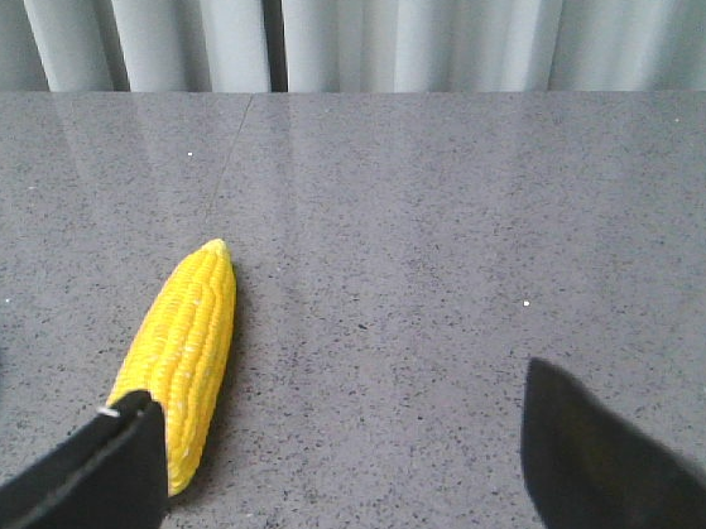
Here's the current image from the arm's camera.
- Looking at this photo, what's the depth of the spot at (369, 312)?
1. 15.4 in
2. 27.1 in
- 1
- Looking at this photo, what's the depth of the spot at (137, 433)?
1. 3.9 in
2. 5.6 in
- 1
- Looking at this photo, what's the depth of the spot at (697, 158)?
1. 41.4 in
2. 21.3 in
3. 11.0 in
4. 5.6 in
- 2
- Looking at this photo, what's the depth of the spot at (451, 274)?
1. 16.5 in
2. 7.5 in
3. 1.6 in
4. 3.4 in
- 1
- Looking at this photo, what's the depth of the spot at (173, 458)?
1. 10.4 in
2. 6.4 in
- 1
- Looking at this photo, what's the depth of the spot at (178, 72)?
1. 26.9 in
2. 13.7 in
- 1
